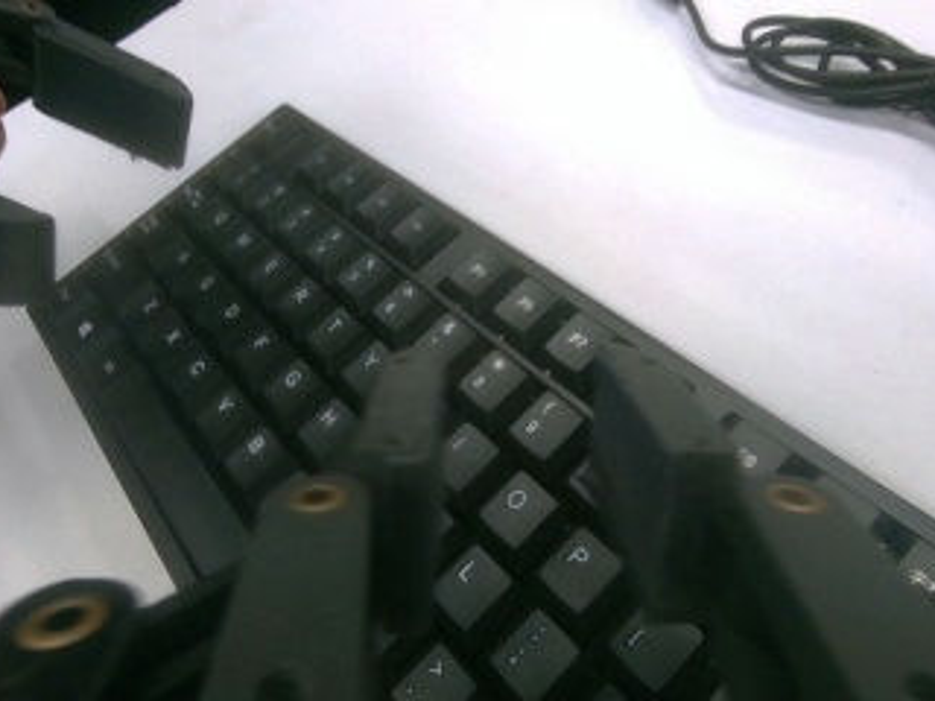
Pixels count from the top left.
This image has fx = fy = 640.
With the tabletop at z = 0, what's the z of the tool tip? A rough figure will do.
approx. 6cm
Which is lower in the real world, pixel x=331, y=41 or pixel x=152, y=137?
pixel x=331, y=41
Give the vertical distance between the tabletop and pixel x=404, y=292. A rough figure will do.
approx. 2cm
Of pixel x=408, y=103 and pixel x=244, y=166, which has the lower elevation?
pixel x=408, y=103
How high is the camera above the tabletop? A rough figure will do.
approx. 16cm
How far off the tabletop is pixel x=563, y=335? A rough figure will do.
approx. 2cm
